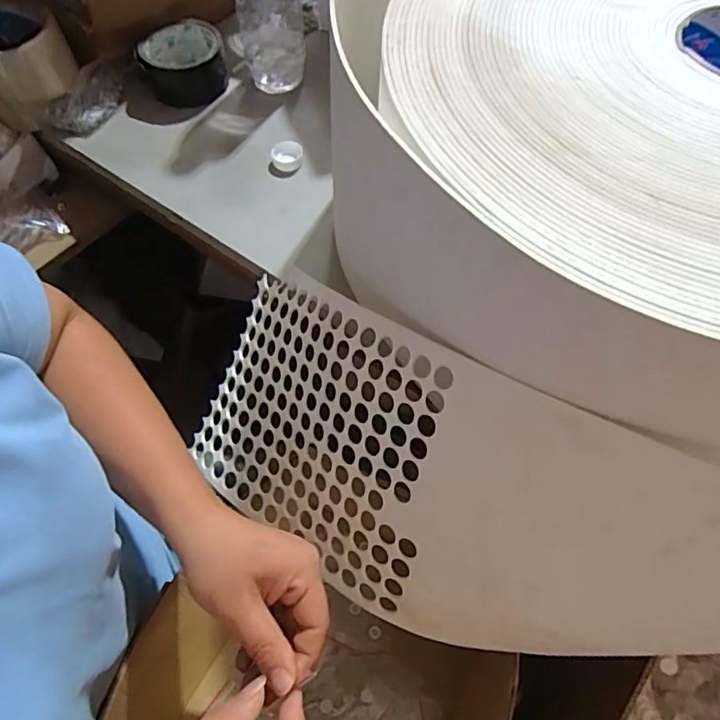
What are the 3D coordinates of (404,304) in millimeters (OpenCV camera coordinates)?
(31, -38, 372)

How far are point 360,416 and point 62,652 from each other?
0.714ft

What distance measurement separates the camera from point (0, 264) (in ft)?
1.097

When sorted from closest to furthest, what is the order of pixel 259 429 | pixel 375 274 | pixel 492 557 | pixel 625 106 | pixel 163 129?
pixel 625 106 → pixel 492 557 → pixel 375 274 → pixel 259 429 → pixel 163 129

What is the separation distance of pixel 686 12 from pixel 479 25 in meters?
0.128

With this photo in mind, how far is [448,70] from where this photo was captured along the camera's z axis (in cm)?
30.4

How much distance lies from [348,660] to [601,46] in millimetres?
486

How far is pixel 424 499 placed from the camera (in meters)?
0.354

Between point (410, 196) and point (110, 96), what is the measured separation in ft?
1.608

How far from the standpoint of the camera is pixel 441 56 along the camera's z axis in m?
0.308

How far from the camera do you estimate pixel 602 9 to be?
0.342m

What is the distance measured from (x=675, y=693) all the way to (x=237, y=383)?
1.636ft

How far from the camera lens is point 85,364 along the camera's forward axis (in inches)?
14.99

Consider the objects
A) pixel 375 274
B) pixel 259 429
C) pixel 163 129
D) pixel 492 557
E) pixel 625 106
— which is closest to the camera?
pixel 625 106

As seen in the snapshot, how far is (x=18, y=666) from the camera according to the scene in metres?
0.253

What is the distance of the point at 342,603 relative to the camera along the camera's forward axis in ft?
1.590

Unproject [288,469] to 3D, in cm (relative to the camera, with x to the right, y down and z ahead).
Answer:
(-5.8, 8.9, 43.6)

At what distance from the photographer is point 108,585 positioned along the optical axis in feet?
1.078

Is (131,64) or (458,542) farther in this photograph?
(131,64)

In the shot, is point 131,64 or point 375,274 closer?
point 375,274

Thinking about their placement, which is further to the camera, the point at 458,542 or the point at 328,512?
the point at 328,512

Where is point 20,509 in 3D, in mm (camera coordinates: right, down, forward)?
(-166, 73, 260)

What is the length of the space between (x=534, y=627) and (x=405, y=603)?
8.4 cm
